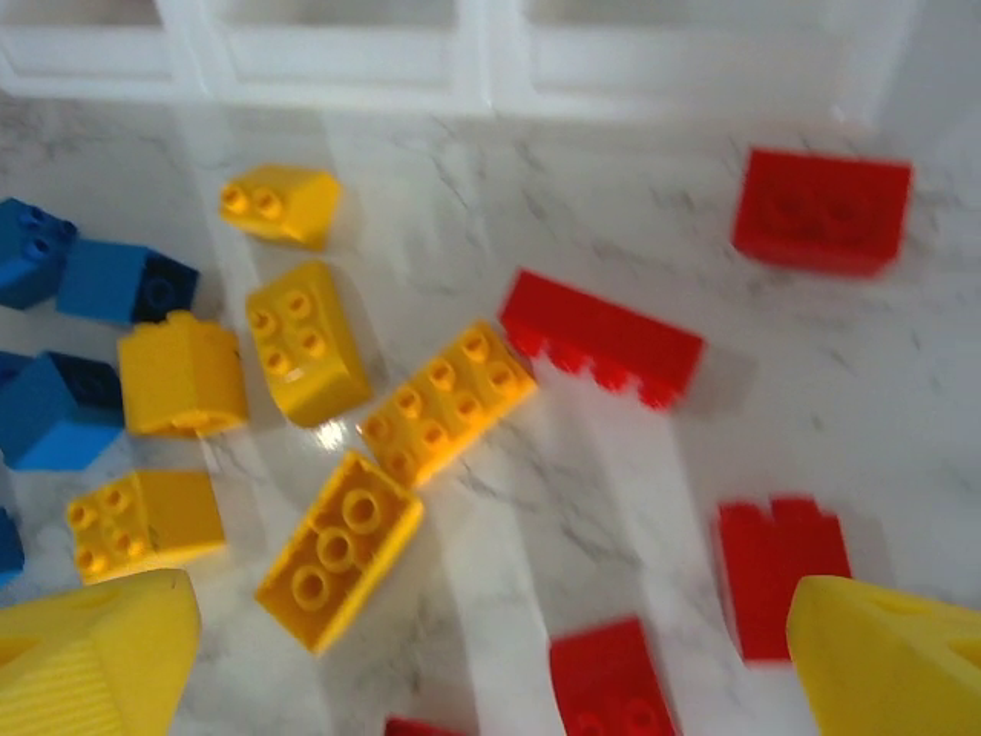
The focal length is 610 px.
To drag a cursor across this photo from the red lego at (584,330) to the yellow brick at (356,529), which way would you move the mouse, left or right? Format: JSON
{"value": "left"}

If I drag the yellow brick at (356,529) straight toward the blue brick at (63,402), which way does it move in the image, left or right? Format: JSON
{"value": "left"}

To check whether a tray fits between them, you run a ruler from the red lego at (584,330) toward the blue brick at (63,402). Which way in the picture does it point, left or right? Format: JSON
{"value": "left"}

